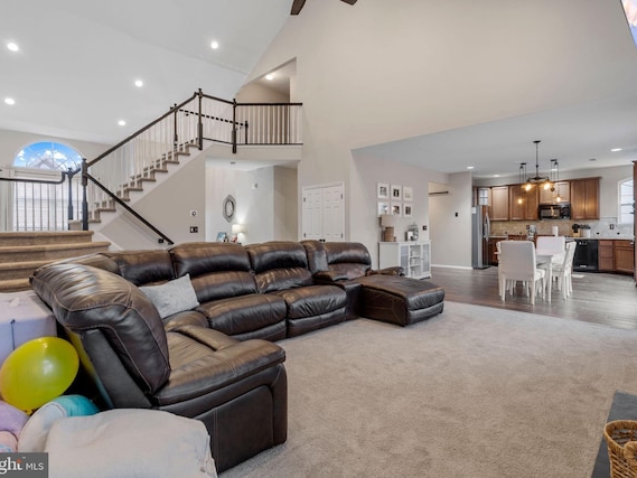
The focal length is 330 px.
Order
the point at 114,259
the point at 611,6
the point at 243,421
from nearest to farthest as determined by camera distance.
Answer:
1. the point at 243,421
2. the point at 114,259
3. the point at 611,6

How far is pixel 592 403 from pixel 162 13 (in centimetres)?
851

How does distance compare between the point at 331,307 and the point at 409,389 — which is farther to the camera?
the point at 331,307

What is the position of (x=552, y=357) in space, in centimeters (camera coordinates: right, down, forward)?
(210, 106, 288)

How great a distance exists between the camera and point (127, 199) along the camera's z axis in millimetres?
5893

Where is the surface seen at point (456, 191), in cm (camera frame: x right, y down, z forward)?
(397, -135, 935)

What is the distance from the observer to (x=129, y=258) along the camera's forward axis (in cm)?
317

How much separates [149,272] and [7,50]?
6.14m

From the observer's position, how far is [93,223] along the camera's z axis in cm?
558

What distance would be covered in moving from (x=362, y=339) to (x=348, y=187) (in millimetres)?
3647

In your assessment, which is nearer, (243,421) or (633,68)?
(243,421)

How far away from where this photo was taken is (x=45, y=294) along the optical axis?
152 cm

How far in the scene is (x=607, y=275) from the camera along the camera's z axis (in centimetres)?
759

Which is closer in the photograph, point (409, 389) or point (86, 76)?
point (409, 389)

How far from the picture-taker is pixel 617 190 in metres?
8.00

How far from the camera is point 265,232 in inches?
354

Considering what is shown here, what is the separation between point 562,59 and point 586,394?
155 inches

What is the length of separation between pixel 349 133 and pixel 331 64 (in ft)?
5.34

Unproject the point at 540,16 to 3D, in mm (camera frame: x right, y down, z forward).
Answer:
(2848, -2858, 4138)

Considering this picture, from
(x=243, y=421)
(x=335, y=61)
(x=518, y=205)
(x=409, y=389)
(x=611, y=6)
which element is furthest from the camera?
(x=518, y=205)

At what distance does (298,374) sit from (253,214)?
714 cm

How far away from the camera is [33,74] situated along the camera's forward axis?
6648 millimetres

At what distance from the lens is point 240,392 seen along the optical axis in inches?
63.3
